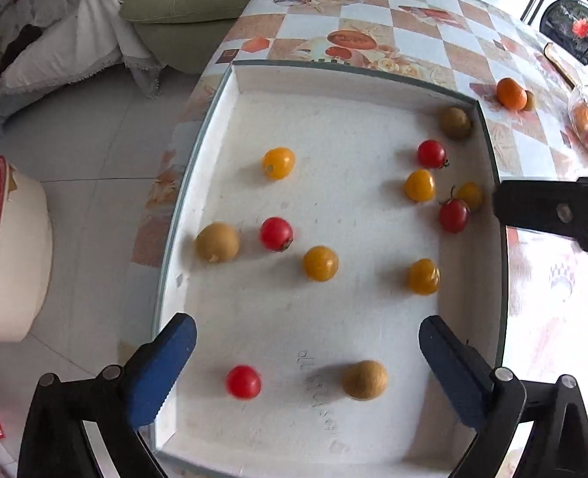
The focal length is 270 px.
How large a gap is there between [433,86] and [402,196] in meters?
0.099

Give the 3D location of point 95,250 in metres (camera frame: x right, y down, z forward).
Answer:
(-0.730, 0.041, 0.790)

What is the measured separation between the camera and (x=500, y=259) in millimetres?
135

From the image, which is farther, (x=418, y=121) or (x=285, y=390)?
(x=418, y=121)

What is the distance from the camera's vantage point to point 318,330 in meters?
0.156

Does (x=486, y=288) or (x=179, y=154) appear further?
(x=179, y=154)

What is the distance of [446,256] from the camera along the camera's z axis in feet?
0.539

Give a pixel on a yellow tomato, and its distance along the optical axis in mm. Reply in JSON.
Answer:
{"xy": [320, 263], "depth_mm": 150}

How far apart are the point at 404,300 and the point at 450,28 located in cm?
37.1

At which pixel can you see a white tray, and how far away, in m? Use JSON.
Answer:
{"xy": [217, 124], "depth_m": 0.182}

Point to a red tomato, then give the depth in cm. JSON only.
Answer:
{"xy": [431, 154], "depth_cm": 16.9}

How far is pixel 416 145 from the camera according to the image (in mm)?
187

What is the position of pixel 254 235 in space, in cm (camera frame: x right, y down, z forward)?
(-2.6, -0.2, 17.4)

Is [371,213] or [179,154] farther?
[179,154]

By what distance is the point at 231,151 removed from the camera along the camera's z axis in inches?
7.61

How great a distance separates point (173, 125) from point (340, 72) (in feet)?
2.991

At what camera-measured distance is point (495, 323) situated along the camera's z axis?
12.9cm

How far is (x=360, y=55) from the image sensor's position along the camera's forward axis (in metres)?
0.219

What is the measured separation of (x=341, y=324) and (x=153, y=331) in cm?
11.3

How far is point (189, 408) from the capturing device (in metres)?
0.147

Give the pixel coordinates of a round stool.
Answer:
(4, 255)
